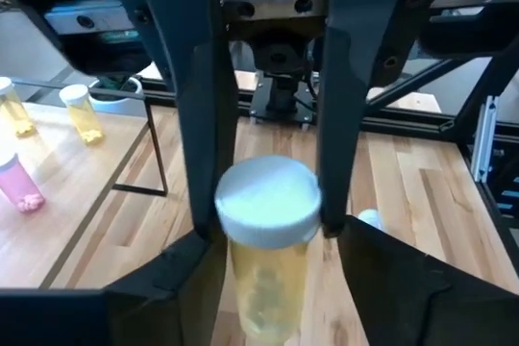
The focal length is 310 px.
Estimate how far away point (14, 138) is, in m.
0.357
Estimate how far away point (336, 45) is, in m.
0.090
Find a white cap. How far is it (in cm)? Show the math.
Position in the image: (268, 191)
Edge pixels: (215, 202), (320, 202)
Size in the image = 320 - 215 = 105 px
True size: about 3.1 cm
Distance = focal length * true size / size in the image = 310 * 3.1 / 105 = 9.2 cm
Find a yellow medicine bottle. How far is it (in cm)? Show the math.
Position in the image: (73, 94)
Edge pixels: (70, 86), (98, 142)
Size in the image = sqrt((98 - 70)^2 + (142 - 86)^2) = 63 px
True size: about 6.7 cm
Distance = focal length * true size / size in the image = 310 * 6.7 / 63 = 33.0 cm
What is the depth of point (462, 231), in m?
0.477
